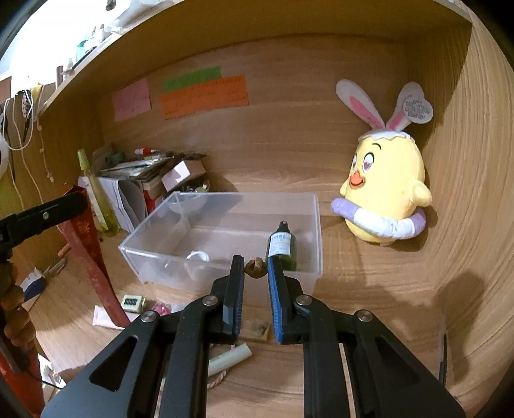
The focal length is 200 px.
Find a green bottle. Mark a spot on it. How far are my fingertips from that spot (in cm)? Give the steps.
Where the fingertips would meet: pixel (254, 268), depth: about 12.9 cm
Green bottle: pixel (281, 243), depth: about 25.9 cm
Forward = object depth - fingertip depth = 25.9 - 12.9 = 13.0 cm
Right of the fingertips: about 3.6 cm
Down from the fingertips: about 0.3 cm
Straight-line distance = sqrt(forward^2 + right^2 + down^2) = sqrt(13.0^2 + 3.6^2 + 0.3^2) = 13.5 cm
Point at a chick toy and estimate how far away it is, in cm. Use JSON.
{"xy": [384, 190], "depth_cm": 22.0}
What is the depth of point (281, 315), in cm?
7.1
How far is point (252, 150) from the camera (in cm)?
39.6
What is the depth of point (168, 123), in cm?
40.1
